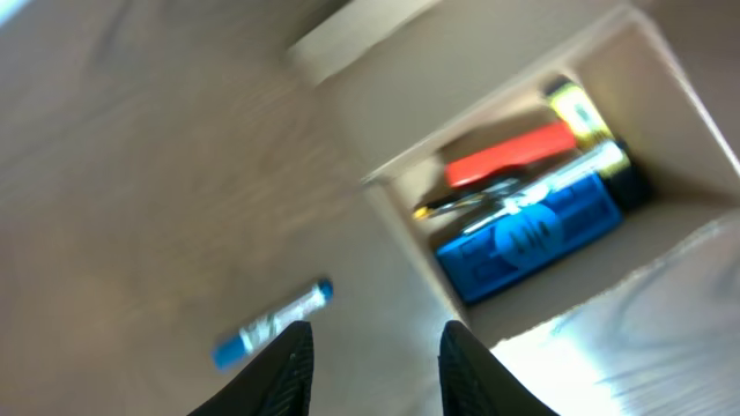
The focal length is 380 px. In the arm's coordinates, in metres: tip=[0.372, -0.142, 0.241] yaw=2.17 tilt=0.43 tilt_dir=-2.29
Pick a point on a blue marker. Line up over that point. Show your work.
Blue marker: pixel (256, 334)
Where the gripper would land: (402, 235)
Gap right in the image ~ -0.137 m
Gap up in the image ~ -0.098 m
Image right, in the arm's axes = (cos(yaw), sin(yaw)) = (cos(2.17), sin(2.17)) = (-0.564, 0.826)
Image up, in the arm's axes = (-sin(yaw), cos(yaw)) = (-0.826, -0.564)
Move = gap right * image right + gap up * image up = -0.137 * (-0.564, 0.826) + (-0.098) * (-0.826, -0.564) = (0.158, -0.058) m
Target = tip + move = (0.372, -0.142) + (0.158, -0.058) = (0.530, -0.200) m
Distance to move = sqrt(0.158**2 + (-0.058)**2) = 0.168 m
Lined up already (within 0.02 m)? 0.168 >= 0.02, so no
